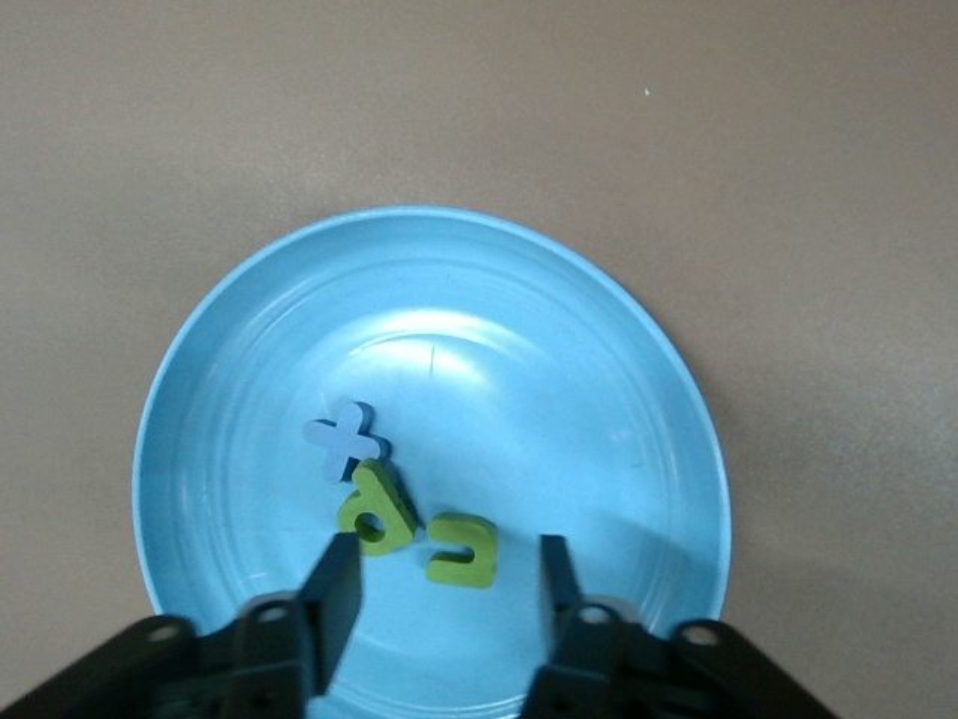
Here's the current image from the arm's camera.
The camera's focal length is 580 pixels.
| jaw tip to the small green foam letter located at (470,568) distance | 0.035 metres |
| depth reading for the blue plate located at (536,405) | 0.199 metres |
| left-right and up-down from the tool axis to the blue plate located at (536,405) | 0.028 metres right, 0.046 metres up |
